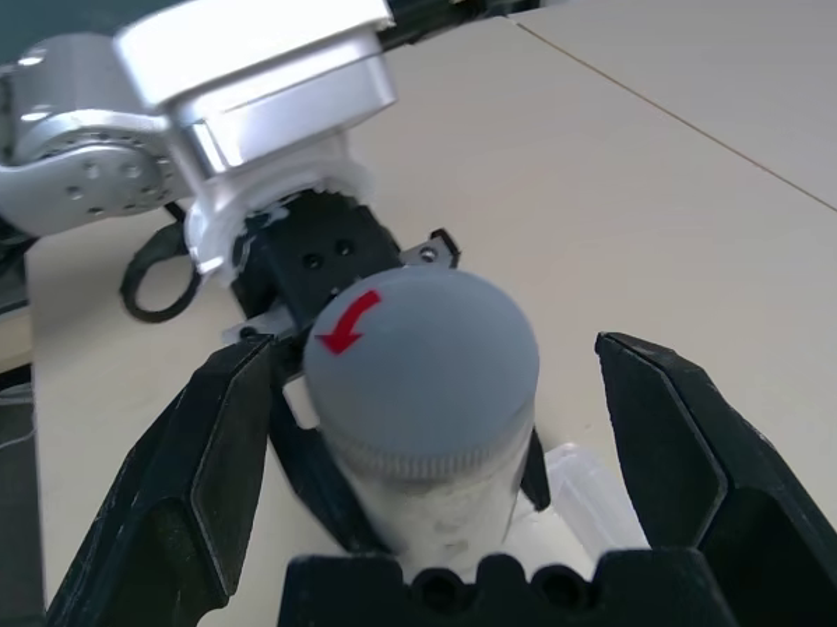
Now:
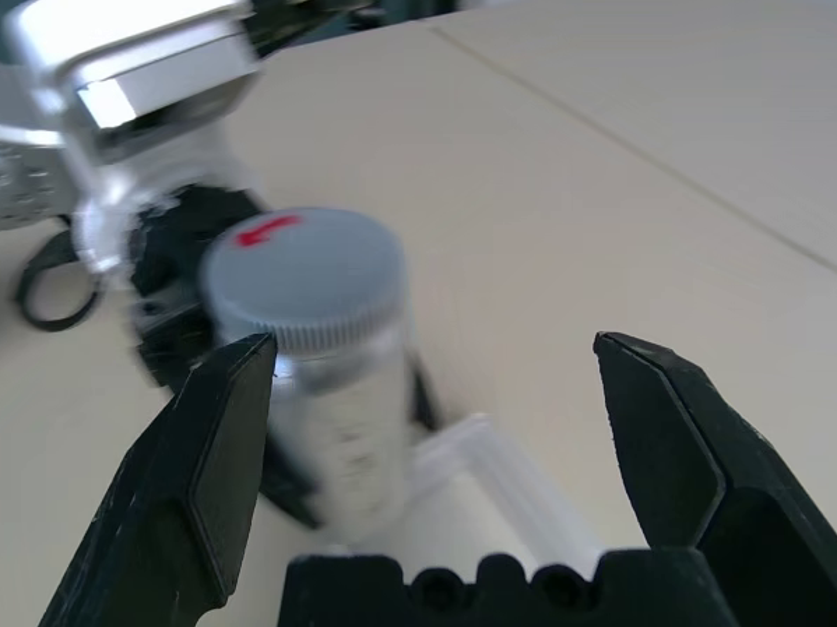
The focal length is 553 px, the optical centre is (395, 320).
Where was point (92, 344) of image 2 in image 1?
[184, 338]
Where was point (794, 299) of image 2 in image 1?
out of view
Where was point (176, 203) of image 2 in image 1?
[285, 213]
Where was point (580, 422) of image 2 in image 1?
hidden
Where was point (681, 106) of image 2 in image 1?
[806, 116]
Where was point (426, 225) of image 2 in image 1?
[518, 236]
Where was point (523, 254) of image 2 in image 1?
[621, 272]
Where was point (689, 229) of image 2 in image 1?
[812, 254]
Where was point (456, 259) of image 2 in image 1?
[548, 273]
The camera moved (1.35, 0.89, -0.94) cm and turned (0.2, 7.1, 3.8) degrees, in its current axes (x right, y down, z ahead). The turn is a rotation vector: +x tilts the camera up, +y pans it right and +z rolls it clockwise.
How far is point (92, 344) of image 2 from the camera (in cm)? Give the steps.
Match in image 1: (184, 338)
Lens distortion: small
With the camera's turn undone = (184, 338) rotated by (-0.2, -7.1, -3.8) degrees = (103, 358)
Shift in y = 358 − 344 = 14 px
Pixels from centre = 358 − 320 = 38 px
Depth = (focal length × move down − pixels from centre × move ahead) / shift = (553 × 0.89 − 38 × (-0.94)) / 14 = (492.17 − (-35.72)) / 14 = 527.89 / 14 = 37.7 cm
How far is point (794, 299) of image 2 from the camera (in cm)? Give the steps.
Match in image 1: out of view, so can't triangulate
Depth by eye ≈ 41.5 cm
